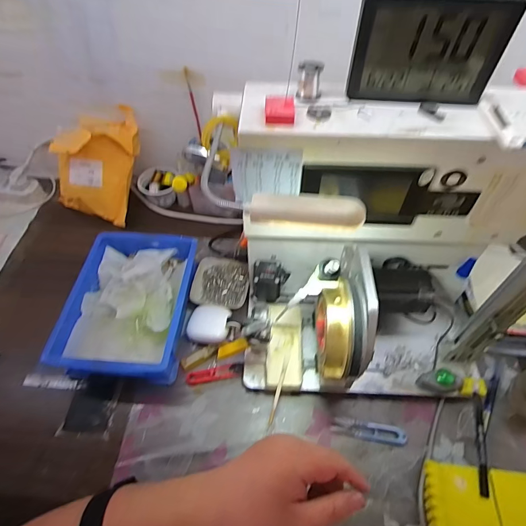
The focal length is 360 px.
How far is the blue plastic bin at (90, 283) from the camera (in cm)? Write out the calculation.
Edges: (133, 232), (109, 375)
True span across the line of sight ≈ 23.8 cm
Span in the image = √((133 - 109)² + (375 - 232)²) = 145 px
Distance from the camera = focal length · true span / span in the image = 360 · 23.8 / 145 = 59.1 cm
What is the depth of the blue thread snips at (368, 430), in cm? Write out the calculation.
Edges: (330, 424), (407, 439)
True span across the line of sight ≈ 10.9 cm
Span in the image = √((407 - 330)² + (439 - 424)²) = 78 px
Distance from the camera = focal length · true span / span in the image = 360 · 10.9 / 78 = 50.3 cm
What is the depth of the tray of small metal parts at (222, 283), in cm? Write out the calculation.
Edges: (191, 283), (249, 283)
True span across the line of sight ≈ 10.2 cm
Span in the image = 249 - 191 = 58 px
Distance from the camera = focal length · true span / span in the image = 360 · 10.2 / 58 = 63.3 cm
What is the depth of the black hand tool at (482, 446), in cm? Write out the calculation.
Edges: (478, 395), (484, 497)
True span across the line of sight ≈ 13.2 cm
Span in the image = √((484 - 478)² + (497 - 395)²) = 102 px
Distance from the camera = focal length · true span / span in the image = 360 · 13.2 / 102 = 46.6 cm
